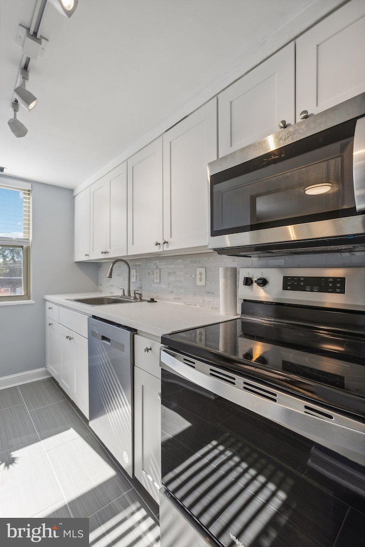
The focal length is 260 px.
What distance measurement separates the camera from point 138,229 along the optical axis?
2.04 meters

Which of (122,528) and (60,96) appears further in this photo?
(60,96)

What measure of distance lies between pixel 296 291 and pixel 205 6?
1276mm

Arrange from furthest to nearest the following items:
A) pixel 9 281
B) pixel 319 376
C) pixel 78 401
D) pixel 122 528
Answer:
pixel 9 281, pixel 78 401, pixel 122 528, pixel 319 376

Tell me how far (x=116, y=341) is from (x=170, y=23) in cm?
159

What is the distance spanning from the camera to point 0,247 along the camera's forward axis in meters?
2.85

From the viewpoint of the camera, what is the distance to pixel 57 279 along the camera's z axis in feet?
10.3

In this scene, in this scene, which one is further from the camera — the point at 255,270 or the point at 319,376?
the point at 255,270

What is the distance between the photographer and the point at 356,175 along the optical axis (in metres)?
0.81

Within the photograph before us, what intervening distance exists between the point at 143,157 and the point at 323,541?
216 centimetres

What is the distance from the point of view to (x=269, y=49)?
1.17 m

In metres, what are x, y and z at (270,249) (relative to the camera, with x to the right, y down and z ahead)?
(0.40, -0.11, 1.17)

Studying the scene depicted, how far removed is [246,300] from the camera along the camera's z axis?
1.44m

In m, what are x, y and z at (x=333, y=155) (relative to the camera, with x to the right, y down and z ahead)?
(0.52, -0.41, 0.89)

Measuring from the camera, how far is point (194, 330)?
1215 mm

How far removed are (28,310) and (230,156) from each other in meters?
2.79

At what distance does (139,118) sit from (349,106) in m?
1.38

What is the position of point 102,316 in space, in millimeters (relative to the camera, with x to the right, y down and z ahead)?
(-535, 287, 1718)

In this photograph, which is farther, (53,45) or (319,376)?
(53,45)

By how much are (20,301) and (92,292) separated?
802 millimetres

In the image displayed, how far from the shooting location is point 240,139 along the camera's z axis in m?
1.29

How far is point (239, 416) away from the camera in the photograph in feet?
2.62

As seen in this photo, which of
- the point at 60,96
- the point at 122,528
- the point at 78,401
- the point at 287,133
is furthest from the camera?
the point at 78,401
